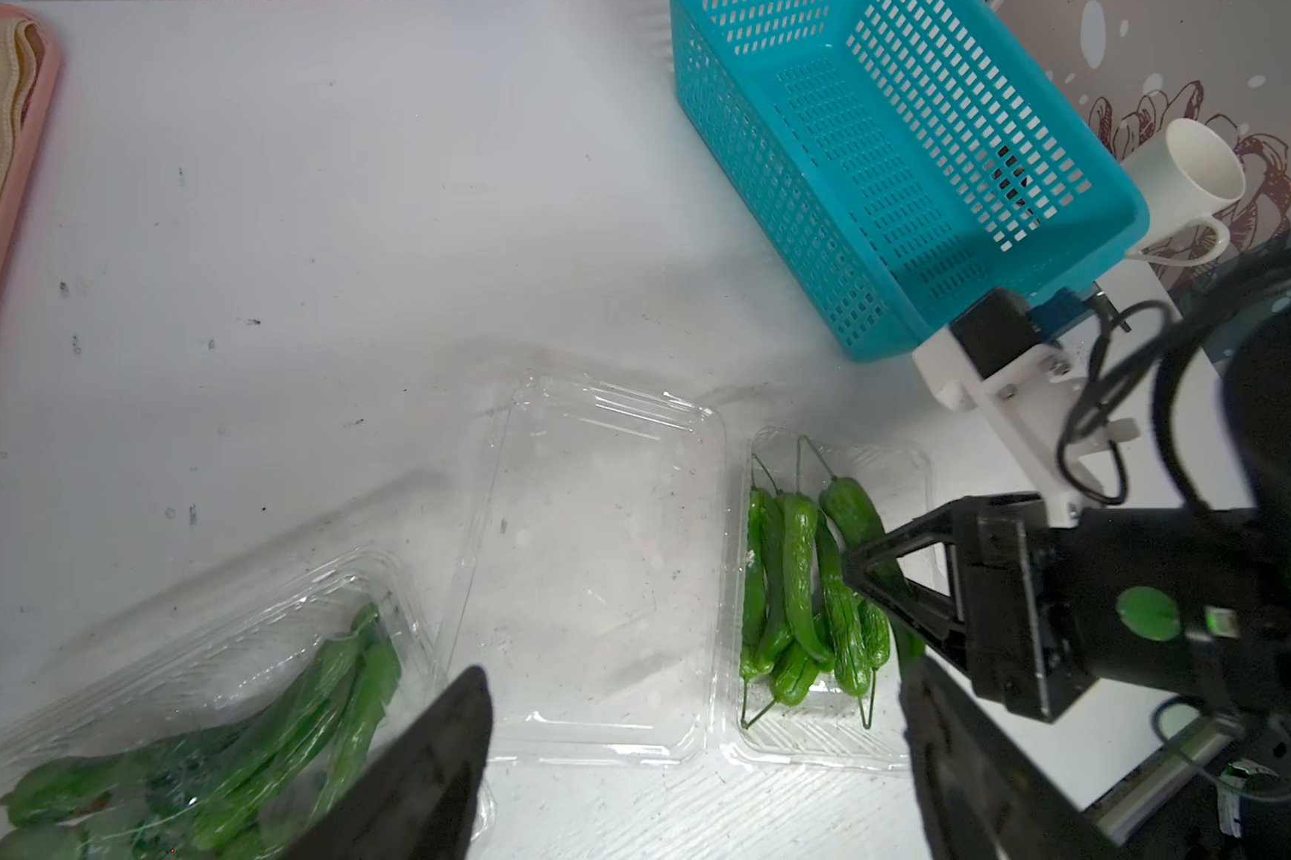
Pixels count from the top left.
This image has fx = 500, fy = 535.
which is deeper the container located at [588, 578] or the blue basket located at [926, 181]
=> the blue basket
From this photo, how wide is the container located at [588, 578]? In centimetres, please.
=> around 15.7 centimetres
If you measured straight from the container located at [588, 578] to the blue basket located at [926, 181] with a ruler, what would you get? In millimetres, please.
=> around 447 millimetres
